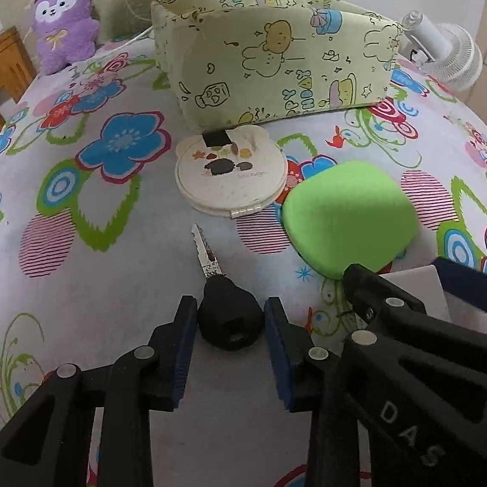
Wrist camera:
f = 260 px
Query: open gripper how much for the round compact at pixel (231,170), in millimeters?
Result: About 72mm.
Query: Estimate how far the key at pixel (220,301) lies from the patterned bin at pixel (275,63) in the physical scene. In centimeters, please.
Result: It comes to 15.4cm.
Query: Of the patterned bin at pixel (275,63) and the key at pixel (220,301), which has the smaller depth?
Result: That would be the key.
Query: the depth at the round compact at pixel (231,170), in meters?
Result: Roughly 0.161m from the viewpoint.
